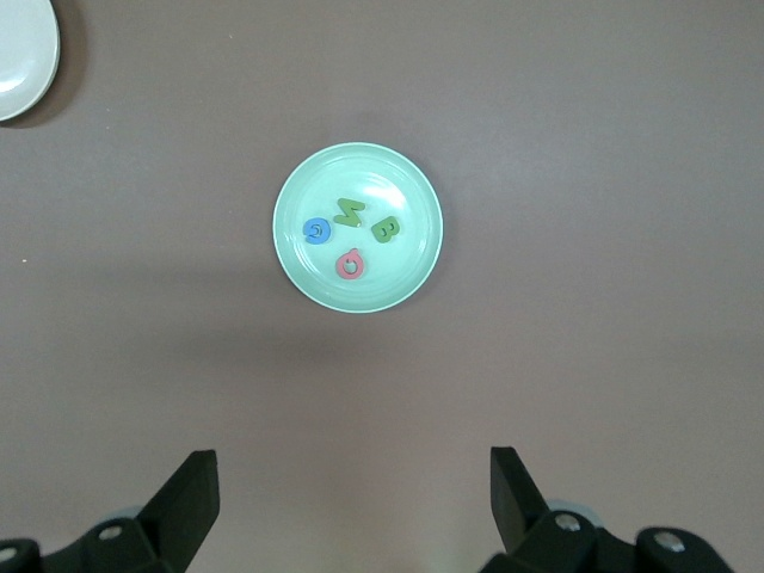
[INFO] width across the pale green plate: 20 cm
